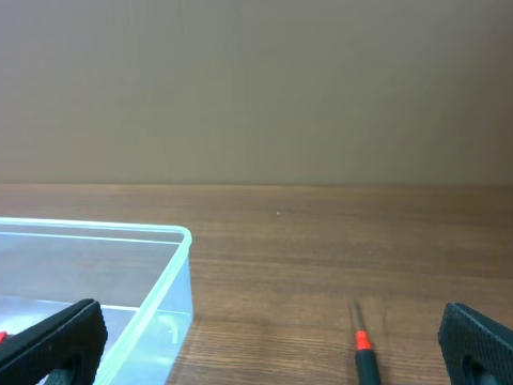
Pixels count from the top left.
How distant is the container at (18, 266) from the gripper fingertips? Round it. 38 cm.
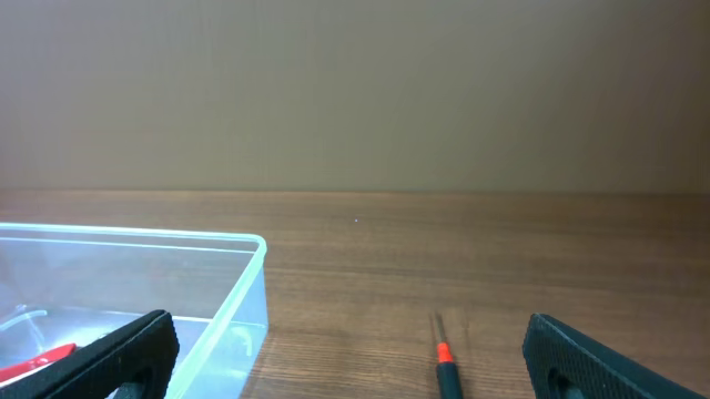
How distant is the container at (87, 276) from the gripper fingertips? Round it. 38 cm.
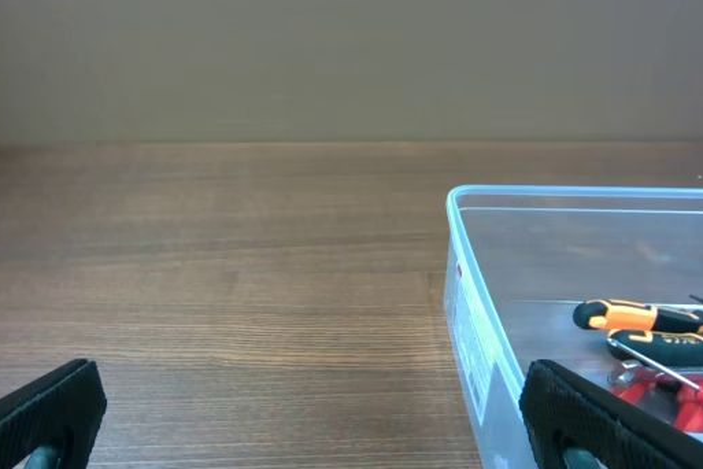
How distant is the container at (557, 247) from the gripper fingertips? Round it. 28 cm.
